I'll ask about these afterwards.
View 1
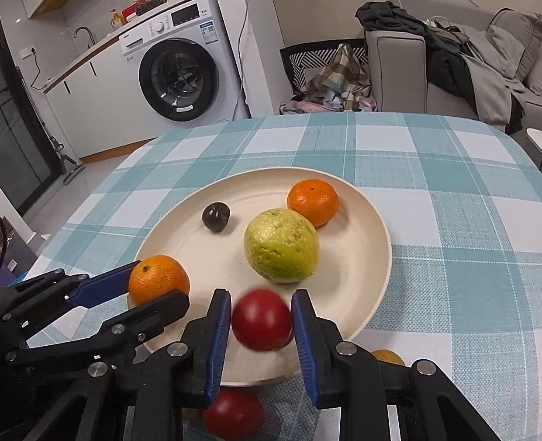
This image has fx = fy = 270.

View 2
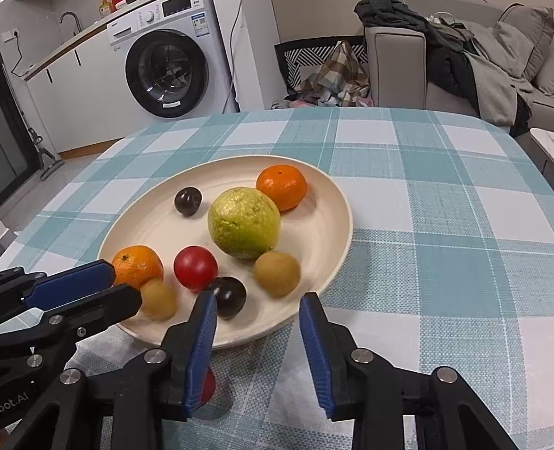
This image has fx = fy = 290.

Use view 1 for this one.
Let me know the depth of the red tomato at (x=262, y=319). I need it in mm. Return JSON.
{"result_mm": 107}
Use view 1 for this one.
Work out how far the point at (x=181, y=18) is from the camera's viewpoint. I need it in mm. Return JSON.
{"result_mm": 955}
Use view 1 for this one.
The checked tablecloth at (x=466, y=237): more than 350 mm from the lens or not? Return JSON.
{"result": false}
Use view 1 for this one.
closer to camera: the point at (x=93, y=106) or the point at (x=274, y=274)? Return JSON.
{"result": "point at (x=274, y=274)"}
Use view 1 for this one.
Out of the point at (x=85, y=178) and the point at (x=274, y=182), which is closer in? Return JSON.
{"result": "point at (x=274, y=182)"}
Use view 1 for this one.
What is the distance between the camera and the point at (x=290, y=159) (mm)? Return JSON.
{"result_mm": 313}
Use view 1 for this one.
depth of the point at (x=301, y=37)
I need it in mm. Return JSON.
{"result_mm": 1425}
